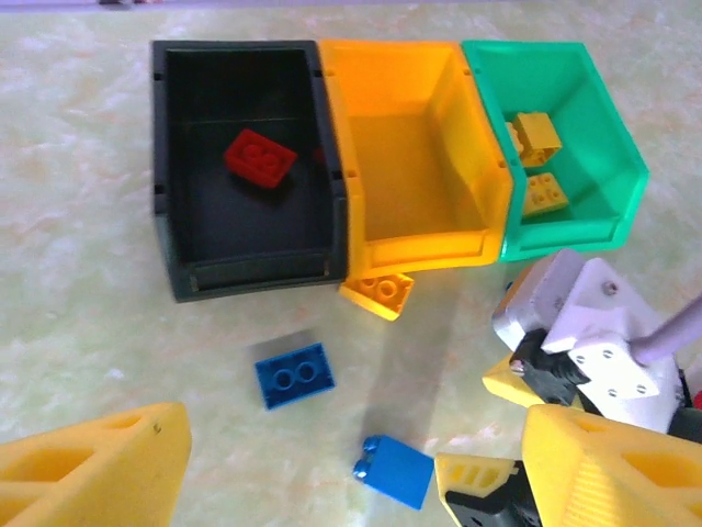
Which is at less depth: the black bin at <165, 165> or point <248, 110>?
The black bin at <165, 165>.
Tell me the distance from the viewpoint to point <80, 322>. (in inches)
Approximately 11.8 in.
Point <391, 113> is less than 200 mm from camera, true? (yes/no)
No.
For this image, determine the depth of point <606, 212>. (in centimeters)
Approximately 36.8 cm.
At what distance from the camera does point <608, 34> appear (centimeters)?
Approximately 52.0 cm.
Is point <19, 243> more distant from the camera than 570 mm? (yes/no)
No.
